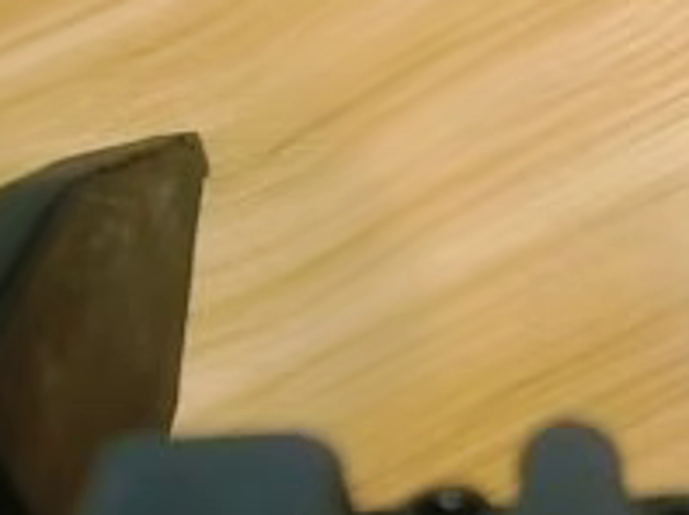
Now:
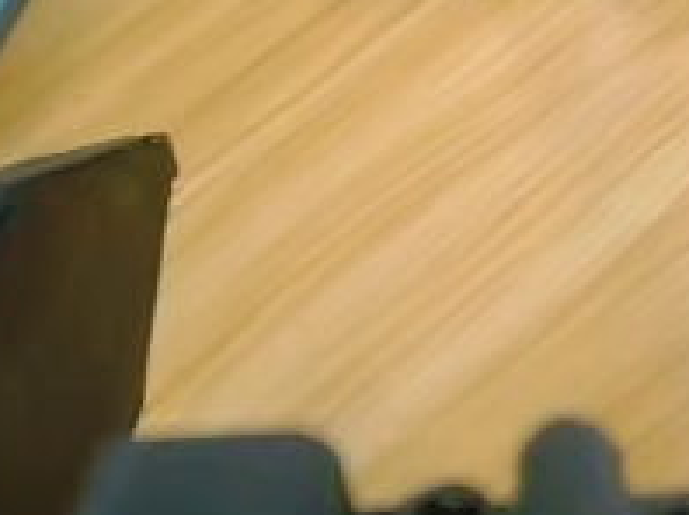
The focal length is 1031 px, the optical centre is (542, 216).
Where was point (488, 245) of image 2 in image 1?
[683, 57]
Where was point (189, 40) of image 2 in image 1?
out of view
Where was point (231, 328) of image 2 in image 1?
[392, 74]
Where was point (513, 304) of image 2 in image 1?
out of view
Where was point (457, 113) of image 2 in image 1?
out of view
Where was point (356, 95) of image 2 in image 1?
out of view
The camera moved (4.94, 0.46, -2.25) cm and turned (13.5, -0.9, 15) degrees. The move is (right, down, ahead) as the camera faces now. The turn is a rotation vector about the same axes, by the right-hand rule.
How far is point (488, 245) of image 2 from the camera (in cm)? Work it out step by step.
Same point in image 1: (683, 57)
Lens distortion: small
Without the rotation = (683, 57) rotated by (-13.5, 0.9, -15) degrees = (684, 266)
Parallax in x = 684 − 488 = 196 px
Pixels from centre = 684 − 542 = 142 px
Depth = (focal length × move right − pixels from centre × move ahead) / parallax = (1031 × 4.94 − 142 × (-2.25)) / 196 = (5093.14 − (-319.5)) / 196 = 5412.64 / 196 = 27.6 cm
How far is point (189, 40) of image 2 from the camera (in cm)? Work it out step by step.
Same point in image 1: out of view, so can't triangulate
Depth by eye ≈ 29.5 cm
